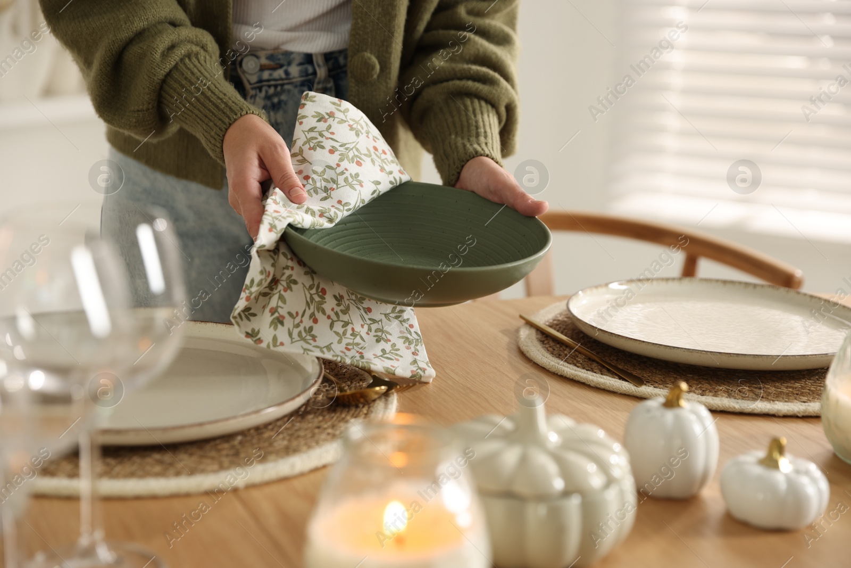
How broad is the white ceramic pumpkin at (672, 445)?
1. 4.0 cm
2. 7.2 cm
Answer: 2.
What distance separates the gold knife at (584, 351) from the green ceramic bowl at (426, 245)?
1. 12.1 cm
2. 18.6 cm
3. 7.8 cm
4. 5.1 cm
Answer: 2.
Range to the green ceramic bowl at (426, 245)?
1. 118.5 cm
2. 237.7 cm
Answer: 1.
